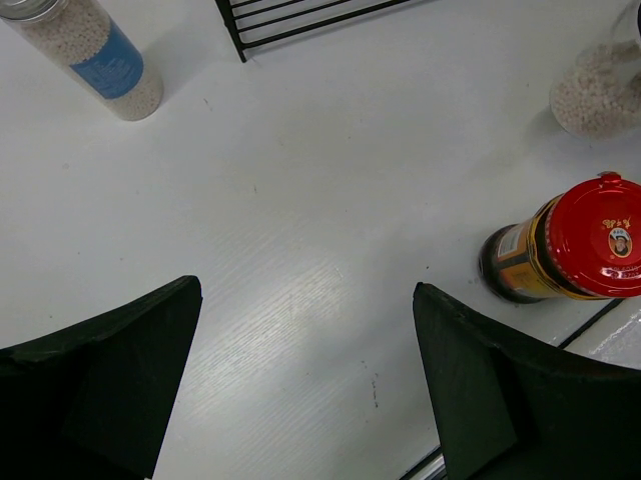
Operator: Distance the end effector must still advance to draw level with the white jar at 74,32?
A: 21 cm B: 10 cm C: 7 cm D: 15 cm
Robot: A
Operator: Determine if the white jar at 74,32 is positioned left of the end effector.
A: No B: Yes
Robot: B
